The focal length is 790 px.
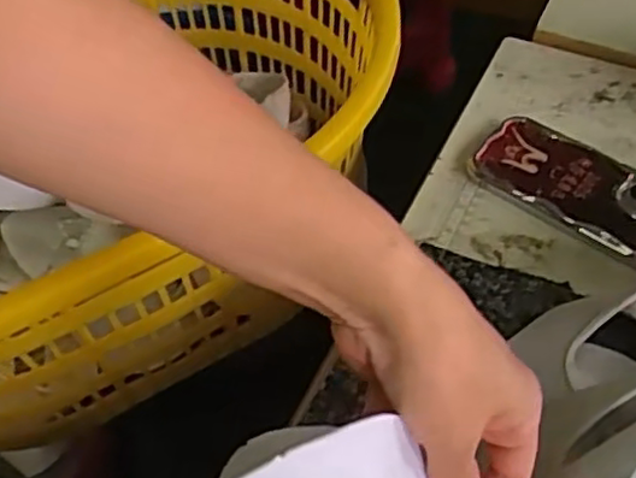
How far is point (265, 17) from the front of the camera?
876mm

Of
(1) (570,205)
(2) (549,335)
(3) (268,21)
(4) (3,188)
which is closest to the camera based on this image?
(2) (549,335)

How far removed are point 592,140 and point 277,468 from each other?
17.70 inches

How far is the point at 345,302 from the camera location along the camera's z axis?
0.31 m

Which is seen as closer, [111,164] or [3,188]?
[111,164]

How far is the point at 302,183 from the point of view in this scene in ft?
0.95

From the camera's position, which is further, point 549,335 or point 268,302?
point 268,302

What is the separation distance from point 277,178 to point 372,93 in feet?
1.13

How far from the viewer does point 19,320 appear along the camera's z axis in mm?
528

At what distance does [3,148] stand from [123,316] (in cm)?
35.6

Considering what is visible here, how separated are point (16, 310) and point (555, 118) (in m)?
0.43

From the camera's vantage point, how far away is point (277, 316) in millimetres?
798

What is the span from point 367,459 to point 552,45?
1.700 feet

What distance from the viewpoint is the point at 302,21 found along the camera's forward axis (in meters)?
0.84

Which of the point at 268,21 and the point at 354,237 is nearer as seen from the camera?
the point at 354,237

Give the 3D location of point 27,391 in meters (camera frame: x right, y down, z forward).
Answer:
(-0.227, 0.119, 0.652)

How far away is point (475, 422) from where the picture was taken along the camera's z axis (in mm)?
311

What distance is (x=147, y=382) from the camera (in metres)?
0.77

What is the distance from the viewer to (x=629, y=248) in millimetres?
548

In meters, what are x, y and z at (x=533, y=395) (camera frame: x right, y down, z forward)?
(0.090, 0.066, 0.331)

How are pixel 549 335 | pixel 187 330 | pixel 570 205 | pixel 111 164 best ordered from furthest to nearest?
pixel 187 330 > pixel 570 205 > pixel 549 335 > pixel 111 164

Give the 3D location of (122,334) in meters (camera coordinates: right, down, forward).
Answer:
(-0.151, 0.073, 0.634)

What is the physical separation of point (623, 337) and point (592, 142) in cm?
19.8
